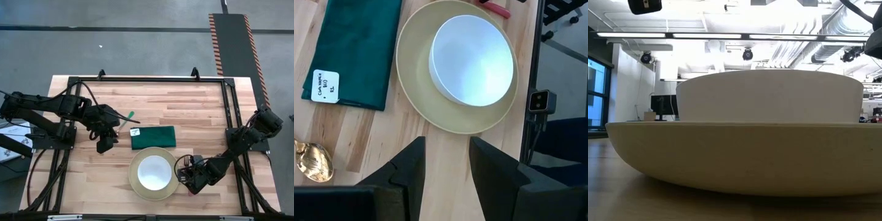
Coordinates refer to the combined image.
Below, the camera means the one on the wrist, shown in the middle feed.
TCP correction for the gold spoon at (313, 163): 18.1 centimetres to the left, 10.7 centimetres down
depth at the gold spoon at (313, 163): 27.9 centimetres
